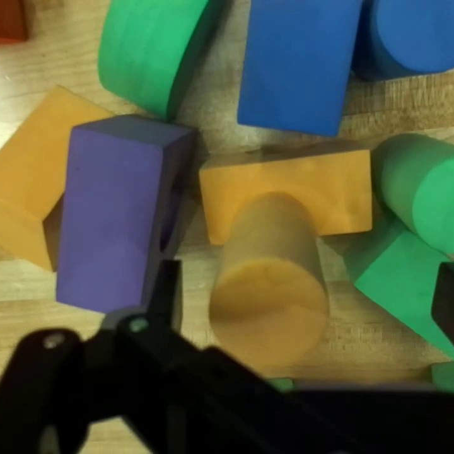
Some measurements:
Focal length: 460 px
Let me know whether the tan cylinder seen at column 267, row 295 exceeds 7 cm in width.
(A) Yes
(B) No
B

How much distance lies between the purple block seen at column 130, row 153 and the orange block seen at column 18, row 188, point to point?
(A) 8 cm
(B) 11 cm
A

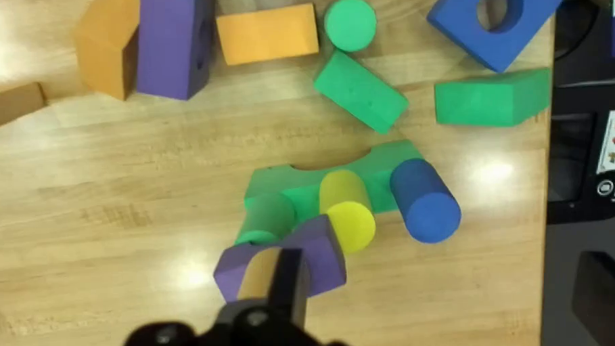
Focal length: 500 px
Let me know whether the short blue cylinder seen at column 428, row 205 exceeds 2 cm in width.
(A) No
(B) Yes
B

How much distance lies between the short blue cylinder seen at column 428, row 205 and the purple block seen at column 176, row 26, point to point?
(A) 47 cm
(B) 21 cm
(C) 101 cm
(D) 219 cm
B

